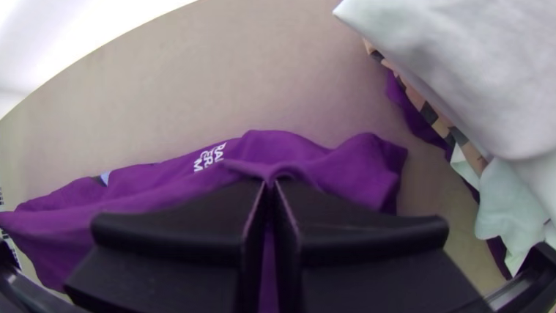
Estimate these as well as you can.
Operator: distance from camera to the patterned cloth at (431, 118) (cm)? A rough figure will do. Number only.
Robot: 15
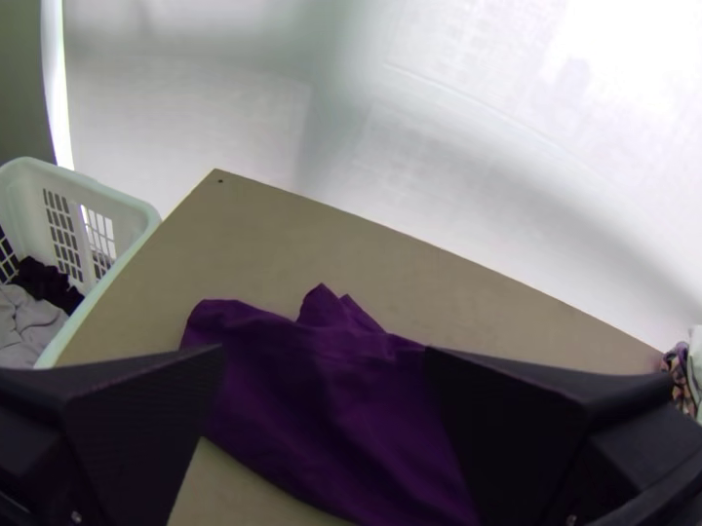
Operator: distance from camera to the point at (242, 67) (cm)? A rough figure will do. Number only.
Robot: 39
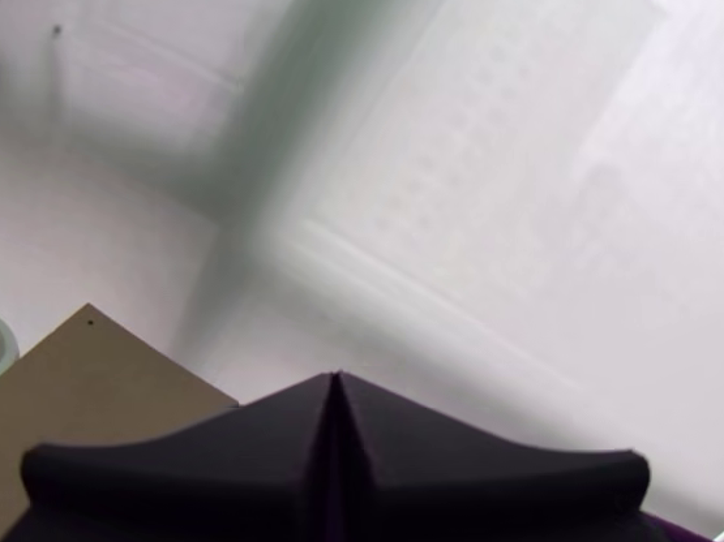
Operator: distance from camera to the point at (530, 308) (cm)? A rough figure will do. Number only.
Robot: 50
